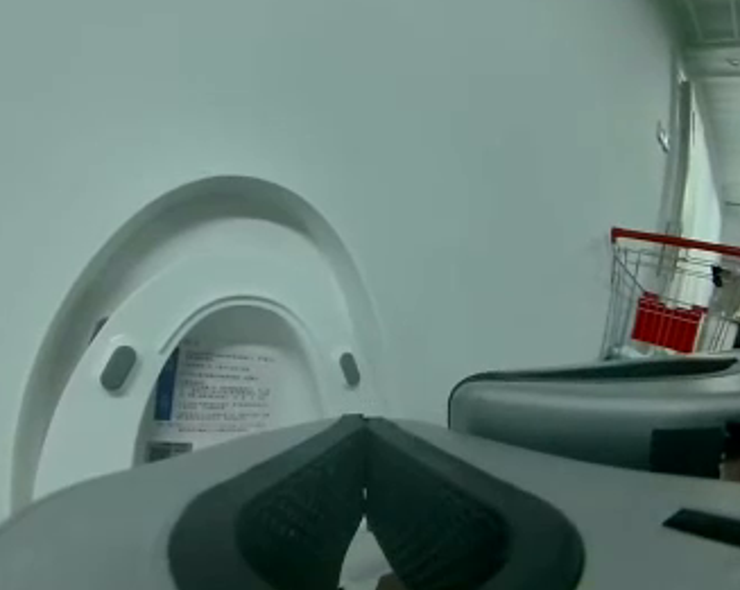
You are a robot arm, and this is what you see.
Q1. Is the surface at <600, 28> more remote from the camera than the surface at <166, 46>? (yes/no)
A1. yes

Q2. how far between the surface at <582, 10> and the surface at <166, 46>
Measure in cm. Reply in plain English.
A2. A straight line from the surface at <582, 10> to the surface at <166, 46> would be 112.5 centimeters long.

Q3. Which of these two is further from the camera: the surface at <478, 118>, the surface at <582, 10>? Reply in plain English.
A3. Between the surface at <478, 118> and the surface at <582, 10>, the more distant from the lens is the surface at <582, 10>.

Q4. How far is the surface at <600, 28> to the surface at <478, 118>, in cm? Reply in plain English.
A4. The segment joining the surface at <600, 28> and the surface at <478, 118> has a length of 79.9 centimeters.

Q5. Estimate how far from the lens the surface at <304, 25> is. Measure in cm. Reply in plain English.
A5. The distance between the lens and the surface at <304, 25> is 35.5 centimeters.

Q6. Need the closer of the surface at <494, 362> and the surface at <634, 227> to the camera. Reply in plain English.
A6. Of the two, the surface at <494, 362> and the surface at <634, 227>, the one nearest the camera is the surface at <494, 362>.

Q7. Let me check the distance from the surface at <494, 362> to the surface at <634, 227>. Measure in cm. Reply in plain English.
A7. The Euclidean distance from the surface at <494, 362> to the surface at <634, 227> measures 98.9 centimeters.

